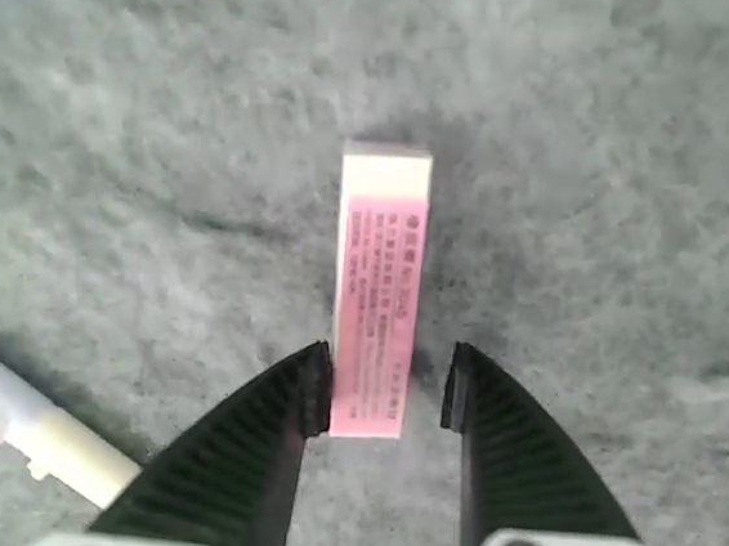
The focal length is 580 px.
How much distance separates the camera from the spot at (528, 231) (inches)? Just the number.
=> 4.7
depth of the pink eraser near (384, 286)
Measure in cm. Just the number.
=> 11.6
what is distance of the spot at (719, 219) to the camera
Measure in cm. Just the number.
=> 11.6
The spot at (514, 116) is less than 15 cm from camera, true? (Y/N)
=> Y
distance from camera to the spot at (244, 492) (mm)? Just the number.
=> 89
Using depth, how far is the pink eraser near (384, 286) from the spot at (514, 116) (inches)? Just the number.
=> 1.6
